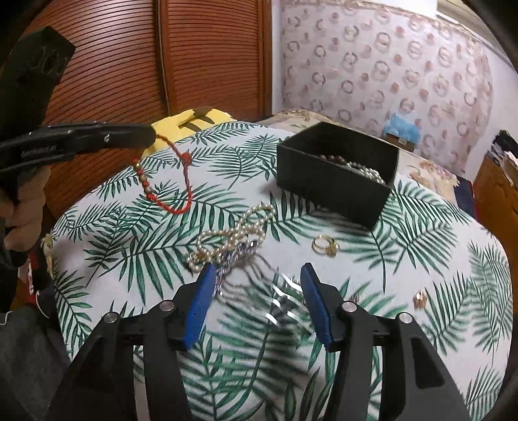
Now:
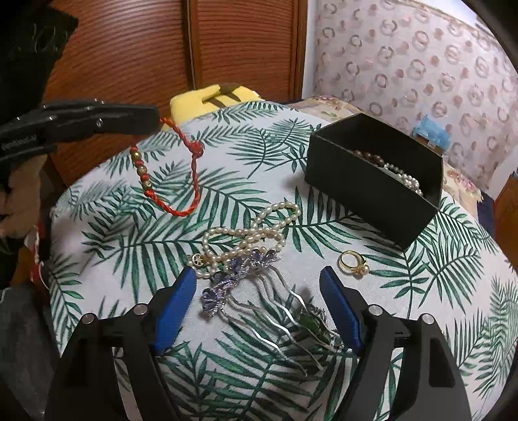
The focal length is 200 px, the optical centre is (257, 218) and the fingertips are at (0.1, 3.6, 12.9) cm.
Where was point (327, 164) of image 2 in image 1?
[294, 169]
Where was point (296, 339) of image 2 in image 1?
[286, 310]
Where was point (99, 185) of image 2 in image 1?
[95, 208]
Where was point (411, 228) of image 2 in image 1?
[374, 211]
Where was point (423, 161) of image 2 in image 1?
[381, 154]
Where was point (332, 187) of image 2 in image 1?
[301, 188]
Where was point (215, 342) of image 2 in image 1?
[217, 322]
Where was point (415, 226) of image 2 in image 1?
[378, 208]
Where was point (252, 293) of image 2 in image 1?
[243, 278]
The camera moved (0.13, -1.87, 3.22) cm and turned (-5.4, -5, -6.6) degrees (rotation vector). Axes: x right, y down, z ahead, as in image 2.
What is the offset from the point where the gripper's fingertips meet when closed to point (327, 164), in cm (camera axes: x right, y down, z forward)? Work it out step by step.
In image 1: (294, 169)
Lens distortion: too large to triangulate
Estimated depth ≈ 16.9 cm
Right of the camera ≈ 6.3 cm
Down from the camera ≈ -4.9 cm
Offset = (right, down, depth) − fingertips = (6.3, -4.9, 16.9) − (0.1, 3.6, 12.9) = (6.2, -8.5, 4.0) cm
Between the fingers? no
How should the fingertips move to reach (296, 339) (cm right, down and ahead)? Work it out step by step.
In image 1: (286, 310)
Lens distortion: too large to triangulate
Estimated depth ≈ 11.0 cm
Right of the camera ≈ 2.5 cm
Down from the camera ≈ 7.8 cm
Offset = (right, down, depth) − fingertips = (2.5, 7.8, 11.0) − (0.1, 3.6, 12.9) = (2.4, 4.2, -1.9) cm
Between the fingers? no
